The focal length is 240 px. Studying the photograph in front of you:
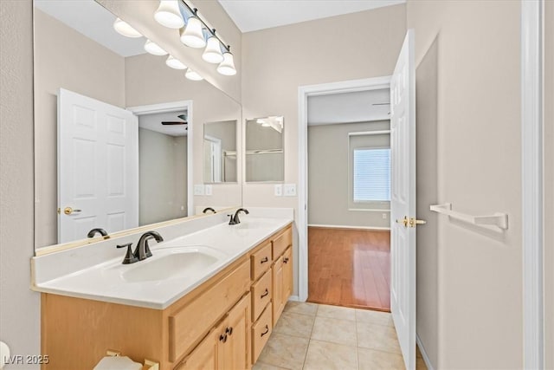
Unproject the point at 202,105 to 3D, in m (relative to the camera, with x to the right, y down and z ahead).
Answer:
(-0.59, -0.62, 1.90)

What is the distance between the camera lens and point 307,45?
2.33 m

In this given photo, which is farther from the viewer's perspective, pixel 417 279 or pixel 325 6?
pixel 325 6

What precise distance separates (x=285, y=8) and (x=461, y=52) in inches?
63.4

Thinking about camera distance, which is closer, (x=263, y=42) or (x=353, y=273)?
(x=263, y=42)

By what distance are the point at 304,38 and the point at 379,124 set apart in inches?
145

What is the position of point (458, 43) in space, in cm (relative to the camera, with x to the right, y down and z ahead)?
(85, -66, 114)

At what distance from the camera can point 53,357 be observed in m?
0.83

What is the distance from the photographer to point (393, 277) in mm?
2000

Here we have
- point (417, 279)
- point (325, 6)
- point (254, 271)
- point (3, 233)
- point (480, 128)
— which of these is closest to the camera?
point (3, 233)

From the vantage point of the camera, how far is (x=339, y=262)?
3498 millimetres

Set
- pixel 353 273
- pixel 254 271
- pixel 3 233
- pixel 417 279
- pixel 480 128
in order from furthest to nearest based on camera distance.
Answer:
pixel 353 273 → pixel 417 279 → pixel 254 271 → pixel 480 128 → pixel 3 233

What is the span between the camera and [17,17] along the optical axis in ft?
2.64

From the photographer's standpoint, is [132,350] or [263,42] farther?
[263,42]

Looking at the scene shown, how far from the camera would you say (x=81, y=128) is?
103 centimetres

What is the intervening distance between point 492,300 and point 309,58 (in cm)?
223

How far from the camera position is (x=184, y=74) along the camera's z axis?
1.70 m

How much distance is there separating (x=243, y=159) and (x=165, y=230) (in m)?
1.20

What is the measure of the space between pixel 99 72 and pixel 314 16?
6.39ft

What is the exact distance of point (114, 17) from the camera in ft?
3.90

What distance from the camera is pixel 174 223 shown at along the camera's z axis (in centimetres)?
157

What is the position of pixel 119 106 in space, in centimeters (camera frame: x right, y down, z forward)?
(-80, -40, 123)

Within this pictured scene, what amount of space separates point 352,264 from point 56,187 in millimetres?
3326
